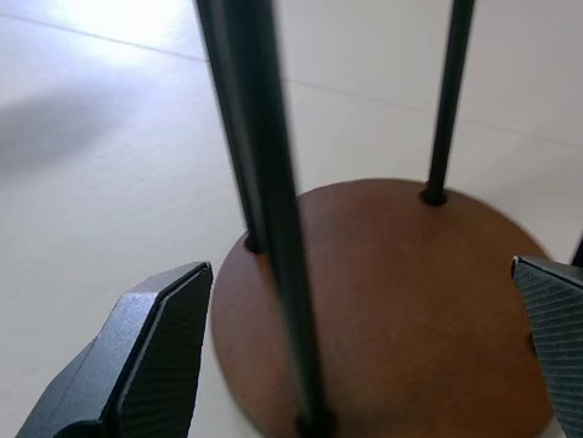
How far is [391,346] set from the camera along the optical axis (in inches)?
5.49

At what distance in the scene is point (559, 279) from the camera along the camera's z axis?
0.274 ft

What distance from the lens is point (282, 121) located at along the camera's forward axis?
6.8 centimetres

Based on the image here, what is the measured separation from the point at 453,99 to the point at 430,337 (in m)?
0.081

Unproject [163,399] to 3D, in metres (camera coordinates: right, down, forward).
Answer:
(-0.019, 0.027, 0.072)

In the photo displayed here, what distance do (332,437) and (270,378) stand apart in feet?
0.078

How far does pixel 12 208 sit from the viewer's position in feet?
0.700

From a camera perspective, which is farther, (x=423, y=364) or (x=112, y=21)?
(x=112, y=21)

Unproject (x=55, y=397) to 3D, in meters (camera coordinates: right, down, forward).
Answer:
(-0.031, 0.023, 0.064)

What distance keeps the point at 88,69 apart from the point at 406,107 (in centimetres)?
20.8

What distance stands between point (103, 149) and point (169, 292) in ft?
0.594

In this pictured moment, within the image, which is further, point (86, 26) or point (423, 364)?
point (86, 26)

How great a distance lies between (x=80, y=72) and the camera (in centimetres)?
30.9

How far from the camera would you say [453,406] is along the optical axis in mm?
125

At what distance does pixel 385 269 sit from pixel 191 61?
0.697ft

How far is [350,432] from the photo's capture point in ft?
0.403

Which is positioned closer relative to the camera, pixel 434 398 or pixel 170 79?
pixel 434 398

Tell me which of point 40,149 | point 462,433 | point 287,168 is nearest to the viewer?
point 287,168

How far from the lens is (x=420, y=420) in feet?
0.405

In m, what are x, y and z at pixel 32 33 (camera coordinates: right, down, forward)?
(-0.198, -0.142, 0.366)

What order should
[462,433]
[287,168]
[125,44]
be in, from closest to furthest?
1. [287,168]
2. [462,433]
3. [125,44]

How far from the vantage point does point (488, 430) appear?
12.0cm

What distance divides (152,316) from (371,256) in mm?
104
